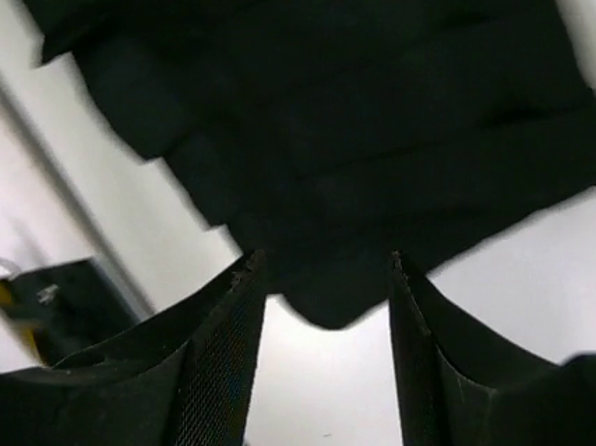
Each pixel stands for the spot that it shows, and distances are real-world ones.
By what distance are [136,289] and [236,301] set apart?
0.952ft

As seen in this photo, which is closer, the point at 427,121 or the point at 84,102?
the point at 427,121

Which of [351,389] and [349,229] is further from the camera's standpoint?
[351,389]

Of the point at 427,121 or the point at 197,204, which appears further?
the point at 197,204

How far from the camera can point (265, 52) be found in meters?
0.246

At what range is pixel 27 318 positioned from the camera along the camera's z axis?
16.76 inches

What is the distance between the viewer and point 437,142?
24.6 centimetres

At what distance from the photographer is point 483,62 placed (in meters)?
0.220

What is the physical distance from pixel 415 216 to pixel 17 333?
0.332 metres

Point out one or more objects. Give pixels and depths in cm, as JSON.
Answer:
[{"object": "skirt", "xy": [349, 68], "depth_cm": 23.9}]

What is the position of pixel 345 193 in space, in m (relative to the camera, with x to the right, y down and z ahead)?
(0.025, -0.016, 0.281)

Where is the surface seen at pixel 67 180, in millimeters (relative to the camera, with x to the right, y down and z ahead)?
(-138, -26, 341)

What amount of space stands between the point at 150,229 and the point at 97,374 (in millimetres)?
284

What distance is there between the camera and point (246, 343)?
0.121 meters

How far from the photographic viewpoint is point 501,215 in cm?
26.2

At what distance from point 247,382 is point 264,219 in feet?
0.611

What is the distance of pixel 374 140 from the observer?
0.257 m

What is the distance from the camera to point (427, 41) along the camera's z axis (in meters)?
0.222
